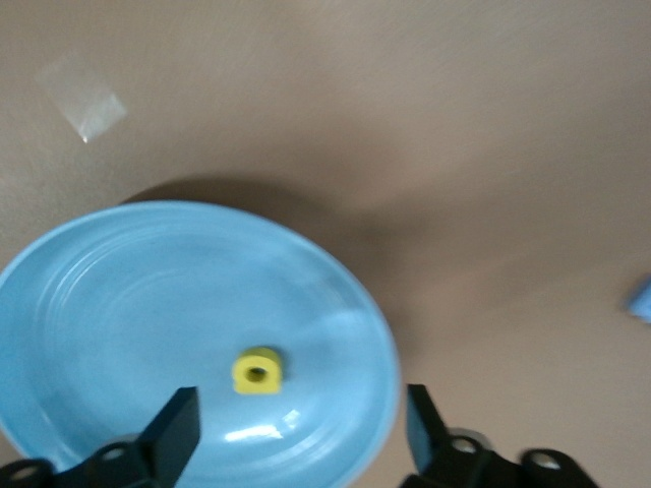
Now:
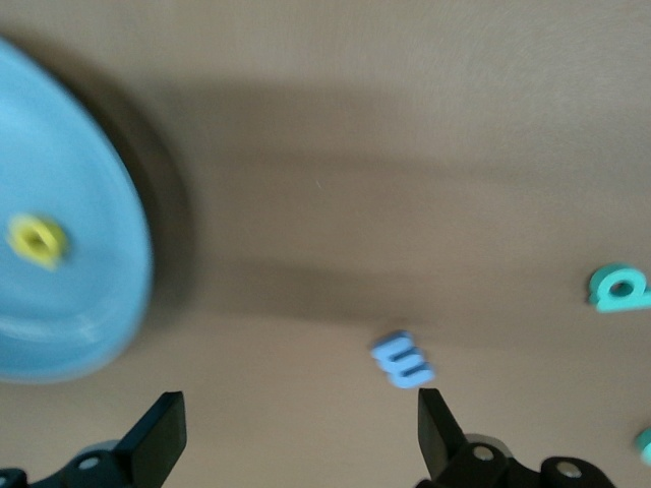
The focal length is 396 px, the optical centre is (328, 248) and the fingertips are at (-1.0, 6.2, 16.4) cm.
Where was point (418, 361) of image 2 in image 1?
out of view
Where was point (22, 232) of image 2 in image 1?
[245, 372]
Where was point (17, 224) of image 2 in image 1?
[238, 367]
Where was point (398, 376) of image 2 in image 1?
out of view
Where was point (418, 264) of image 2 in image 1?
out of view
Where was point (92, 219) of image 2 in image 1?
[300, 326]
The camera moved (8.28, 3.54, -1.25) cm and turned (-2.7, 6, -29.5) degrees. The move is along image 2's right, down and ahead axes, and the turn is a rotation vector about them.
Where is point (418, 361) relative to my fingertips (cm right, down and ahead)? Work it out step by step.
Match in image 1: out of view, so can't triangulate
Depth by eye ~ 23.7 cm
Right of the camera = (x - centre x) * depth / focal length = (418 - 328) * 23.7 / 396 = 5.4 cm
Down from the camera = (y - centre y) * depth / focal length = (361 - 248) * 23.7 / 396 = 6.8 cm
From the fingertips = (right, down, depth) - fingertips = (5.4, 6.8, 23.7) - (-1.0, 6.2, 16.4) = (6.4, 0.6, 7.3) cm
If I closed now, would that point be between the fingertips? no
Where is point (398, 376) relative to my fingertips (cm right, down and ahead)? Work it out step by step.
Match in image 1: out of view, so can't triangulate
Depth by eye ~ 24.1 cm
Right of the camera = (x - centre x) * depth / focal length = (398 - 328) * 24.1 / 396 = 4.3 cm
Down from the camera = (y - centre y) * depth / focal length = (376 - 248) * 24.1 / 396 = 7.8 cm
From the fingertips = (right, down, depth) - fingertips = (4.3, 7.8, 24.1) - (-1.0, 6.2, 16.4) = (5.3, 1.6, 7.7) cm
If I closed now, would that point be between the fingertips? no
